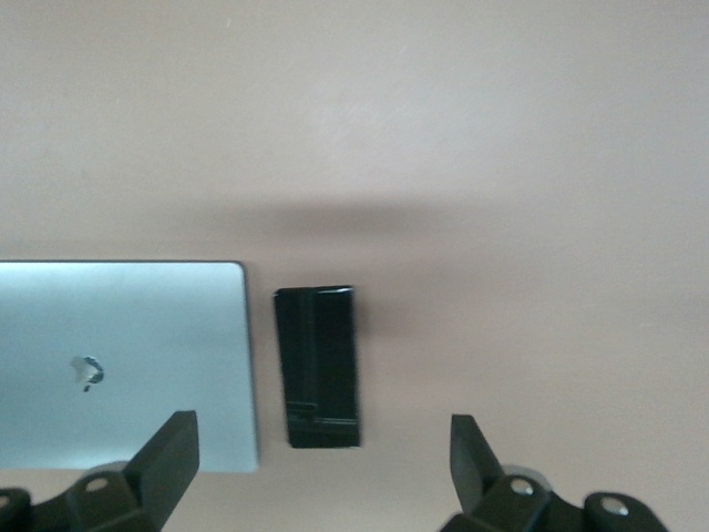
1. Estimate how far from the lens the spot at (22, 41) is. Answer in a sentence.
The estimated depth of the spot at (22, 41) from the camera is 34.7 centimeters.
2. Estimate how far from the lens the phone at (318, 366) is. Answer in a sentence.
The estimated depth of the phone at (318, 366) from the camera is 39.5 centimeters.
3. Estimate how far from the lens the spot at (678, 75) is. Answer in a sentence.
The estimated depth of the spot at (678, 75) from the camera is 33.7 centimeters.
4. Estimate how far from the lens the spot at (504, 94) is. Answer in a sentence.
The estimated depth of the spot at (504, 94) from the camera is 34.4 centimeters.
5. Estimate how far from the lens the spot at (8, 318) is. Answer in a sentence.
The estimated depth of the spot at (8, 318) from the camera is 38.8 centimeters.
